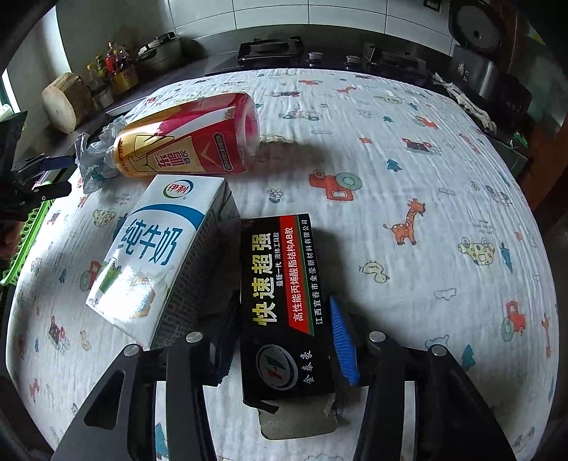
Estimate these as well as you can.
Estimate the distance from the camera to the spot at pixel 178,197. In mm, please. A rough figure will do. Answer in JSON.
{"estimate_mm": 125}

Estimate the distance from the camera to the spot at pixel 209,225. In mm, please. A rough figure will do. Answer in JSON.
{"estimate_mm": 121}

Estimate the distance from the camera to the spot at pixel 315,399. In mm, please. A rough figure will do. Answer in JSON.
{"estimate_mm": 80}

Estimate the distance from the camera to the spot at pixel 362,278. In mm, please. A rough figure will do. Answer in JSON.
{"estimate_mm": 134}

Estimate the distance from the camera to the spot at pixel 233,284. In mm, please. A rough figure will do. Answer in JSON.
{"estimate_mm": 138}

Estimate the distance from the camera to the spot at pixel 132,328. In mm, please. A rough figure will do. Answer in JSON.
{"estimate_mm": 83}

